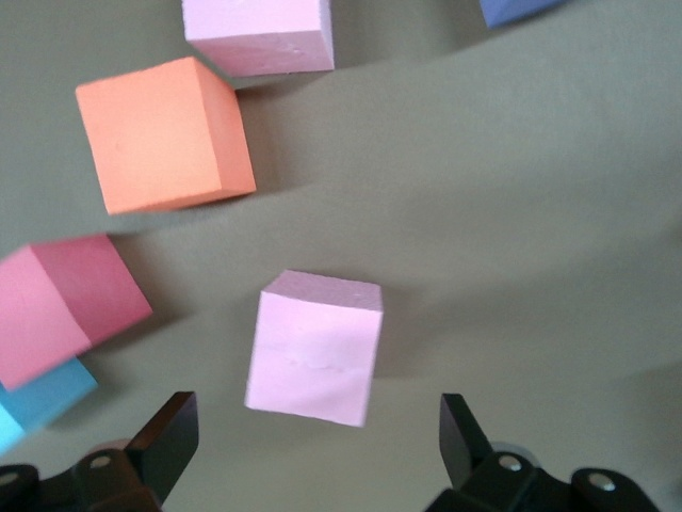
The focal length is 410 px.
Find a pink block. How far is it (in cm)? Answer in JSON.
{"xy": [318, 328], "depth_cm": 20.4}
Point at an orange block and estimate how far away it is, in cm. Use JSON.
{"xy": [164, 127], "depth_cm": 19.3}
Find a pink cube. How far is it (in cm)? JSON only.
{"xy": [69, 292], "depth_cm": 21.5}
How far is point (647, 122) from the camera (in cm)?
23.5
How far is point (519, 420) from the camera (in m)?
0.266
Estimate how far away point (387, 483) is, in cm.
27.9
